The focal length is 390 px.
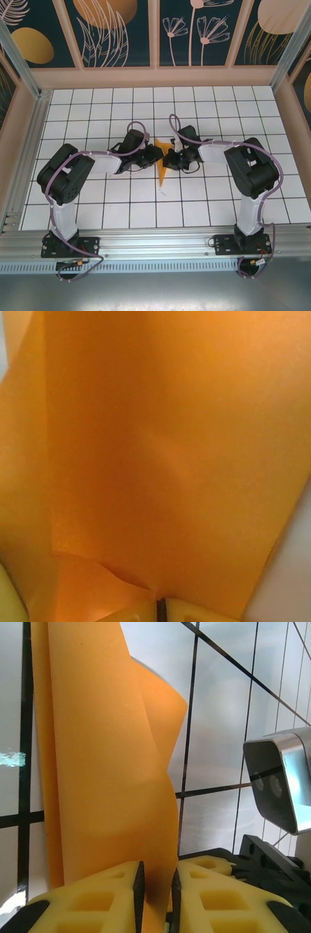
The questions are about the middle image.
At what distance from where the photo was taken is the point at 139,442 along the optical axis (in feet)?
0.26

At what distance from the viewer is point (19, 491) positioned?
0.07 meters

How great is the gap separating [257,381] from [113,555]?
5.5 centimetres

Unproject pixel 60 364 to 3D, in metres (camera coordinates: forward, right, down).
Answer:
(0.079, -0.019, -0.021)

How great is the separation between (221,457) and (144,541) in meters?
0.03

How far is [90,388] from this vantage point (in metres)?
0.08

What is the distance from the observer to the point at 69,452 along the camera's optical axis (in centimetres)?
8.4

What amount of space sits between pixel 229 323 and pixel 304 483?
2.8cm

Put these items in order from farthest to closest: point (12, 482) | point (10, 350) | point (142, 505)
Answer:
point (10, 350), point (142, 505), point (12, 482)

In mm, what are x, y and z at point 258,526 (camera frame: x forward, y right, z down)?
(69, 19, 11)

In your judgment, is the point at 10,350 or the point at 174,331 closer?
the point at 174,331

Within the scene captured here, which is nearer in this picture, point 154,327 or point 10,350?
point 154,327

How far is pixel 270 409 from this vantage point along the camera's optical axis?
6.1 cm

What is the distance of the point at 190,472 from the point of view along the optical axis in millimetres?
74

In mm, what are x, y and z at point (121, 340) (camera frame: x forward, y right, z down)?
(75, -7, -24)

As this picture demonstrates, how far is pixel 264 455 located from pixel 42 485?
39mm

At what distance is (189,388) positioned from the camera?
0.07 meters

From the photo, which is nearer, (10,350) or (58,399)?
(58,399)

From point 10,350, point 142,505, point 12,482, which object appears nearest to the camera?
point 12,482

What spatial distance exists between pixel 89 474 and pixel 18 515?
0.02 meters

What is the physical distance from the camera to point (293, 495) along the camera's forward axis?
6.4 cm

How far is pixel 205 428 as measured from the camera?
2.73 inches
